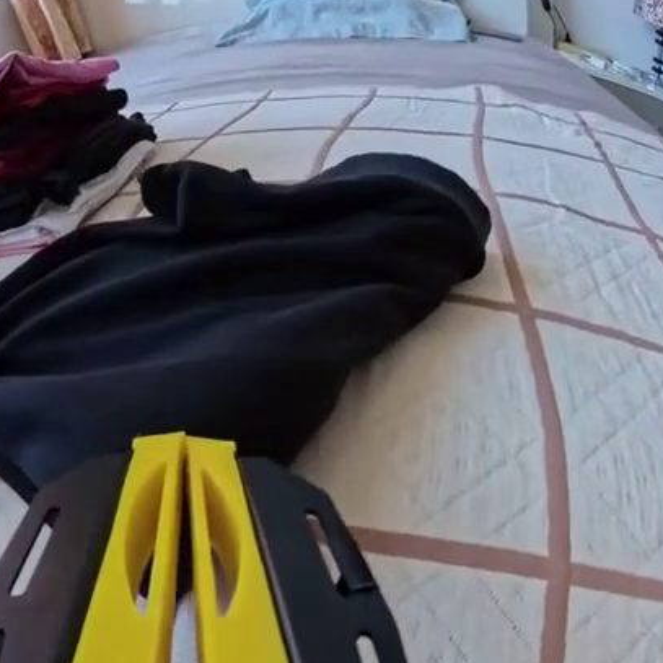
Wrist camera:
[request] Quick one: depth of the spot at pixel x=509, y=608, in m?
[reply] 0.190 m.
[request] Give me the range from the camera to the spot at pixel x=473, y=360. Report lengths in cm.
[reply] 31.3 cm.
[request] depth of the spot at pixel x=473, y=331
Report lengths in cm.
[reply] 33.5 cm.
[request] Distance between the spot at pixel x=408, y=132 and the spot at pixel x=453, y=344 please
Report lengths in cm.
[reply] 45.7 cm.
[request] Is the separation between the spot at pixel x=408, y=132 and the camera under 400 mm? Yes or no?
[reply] No.
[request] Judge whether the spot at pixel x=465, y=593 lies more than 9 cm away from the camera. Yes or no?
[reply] Yes.
